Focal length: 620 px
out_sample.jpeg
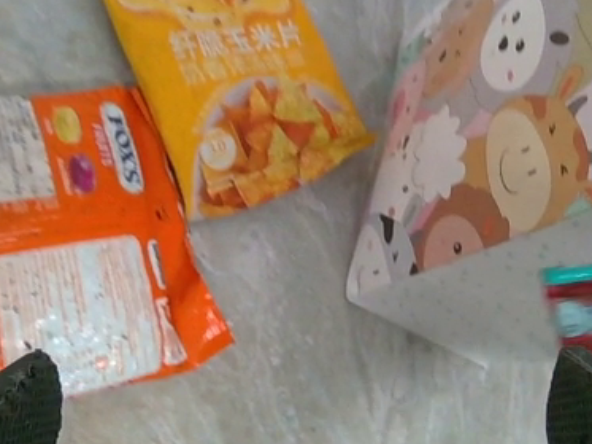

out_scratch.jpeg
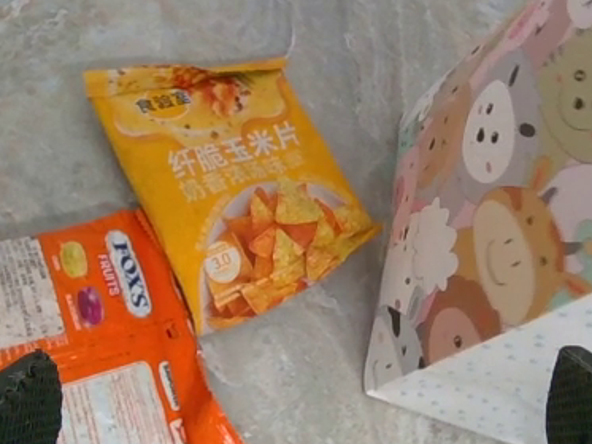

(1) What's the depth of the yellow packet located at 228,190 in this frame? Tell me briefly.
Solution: 33.2cm from the camera.
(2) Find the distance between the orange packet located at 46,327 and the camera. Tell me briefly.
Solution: Depth: 26.0cm.
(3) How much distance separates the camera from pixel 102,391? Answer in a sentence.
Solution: The depth is 26.3cm.
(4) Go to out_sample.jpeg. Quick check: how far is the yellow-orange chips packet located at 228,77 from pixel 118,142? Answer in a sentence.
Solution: They're about 7.0cm apart.
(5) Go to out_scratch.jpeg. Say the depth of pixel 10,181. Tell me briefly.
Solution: Roughly 30.4cm.
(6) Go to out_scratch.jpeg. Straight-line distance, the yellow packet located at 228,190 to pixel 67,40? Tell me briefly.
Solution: Approximately 13.0cm.
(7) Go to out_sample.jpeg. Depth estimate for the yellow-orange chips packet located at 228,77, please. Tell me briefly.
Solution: Estimated at 31.5cm.
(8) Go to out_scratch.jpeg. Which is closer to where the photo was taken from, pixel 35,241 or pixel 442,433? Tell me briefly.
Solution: Pixel 35,241, it seems.
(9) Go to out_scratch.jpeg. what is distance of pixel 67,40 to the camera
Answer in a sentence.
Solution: That's 34.9cm.
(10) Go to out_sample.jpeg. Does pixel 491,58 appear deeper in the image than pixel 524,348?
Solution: Nope.
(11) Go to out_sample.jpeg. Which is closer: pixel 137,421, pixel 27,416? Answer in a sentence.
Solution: I'd say pixel 27,416.
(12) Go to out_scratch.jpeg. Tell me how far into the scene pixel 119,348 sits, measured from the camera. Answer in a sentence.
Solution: Pixel 119,348 sits about 27.5cm away.
